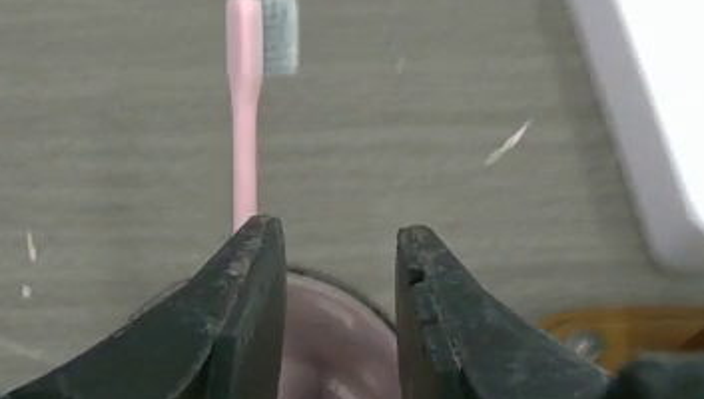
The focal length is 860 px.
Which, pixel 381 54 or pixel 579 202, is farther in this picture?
pixel 381 54

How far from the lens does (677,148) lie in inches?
11.64

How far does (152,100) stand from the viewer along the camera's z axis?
0.345 meters

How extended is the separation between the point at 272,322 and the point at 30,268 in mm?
219

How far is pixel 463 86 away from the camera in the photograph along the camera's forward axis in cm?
35.2

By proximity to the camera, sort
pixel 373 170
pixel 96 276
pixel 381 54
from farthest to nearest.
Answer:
1. pixel 381 54
2. pixel 373 170
3. pixel 96 276

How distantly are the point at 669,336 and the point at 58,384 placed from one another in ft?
0.798

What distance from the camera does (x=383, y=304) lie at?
0.312m

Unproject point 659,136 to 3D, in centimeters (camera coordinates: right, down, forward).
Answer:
(10.9, -2.3, 30.4)

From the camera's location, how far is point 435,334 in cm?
9.5

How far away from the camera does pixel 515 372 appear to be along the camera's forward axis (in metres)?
0.084

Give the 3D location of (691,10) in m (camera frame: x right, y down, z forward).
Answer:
(0.143, -0.080, 0.359)

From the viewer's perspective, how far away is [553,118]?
0.347 m

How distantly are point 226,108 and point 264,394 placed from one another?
24.5cm

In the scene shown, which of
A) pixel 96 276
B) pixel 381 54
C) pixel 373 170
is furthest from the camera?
pixel 381 54

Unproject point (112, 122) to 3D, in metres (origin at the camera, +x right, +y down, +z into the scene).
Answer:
(-0.095, -0.031, 0.340)

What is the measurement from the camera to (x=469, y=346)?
0.299ft

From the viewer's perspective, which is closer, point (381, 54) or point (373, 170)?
point (373, 170)

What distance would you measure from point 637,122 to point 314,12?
14.0 centimetres

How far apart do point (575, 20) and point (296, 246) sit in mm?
157

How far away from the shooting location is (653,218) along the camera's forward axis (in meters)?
0.318

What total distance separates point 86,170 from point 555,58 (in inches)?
7.69
